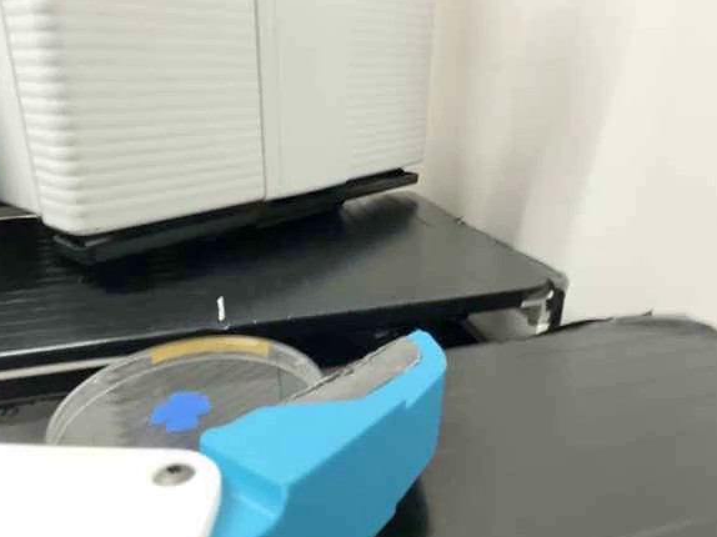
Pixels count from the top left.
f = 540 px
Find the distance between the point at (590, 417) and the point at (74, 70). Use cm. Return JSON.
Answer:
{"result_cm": 27.6}
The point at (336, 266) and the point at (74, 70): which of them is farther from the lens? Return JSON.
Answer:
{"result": "point at (336, 266)"}
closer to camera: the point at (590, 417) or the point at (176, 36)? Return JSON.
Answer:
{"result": "point at (590, 417)"}
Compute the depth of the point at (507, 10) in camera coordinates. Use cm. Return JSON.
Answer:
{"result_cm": 42.5}
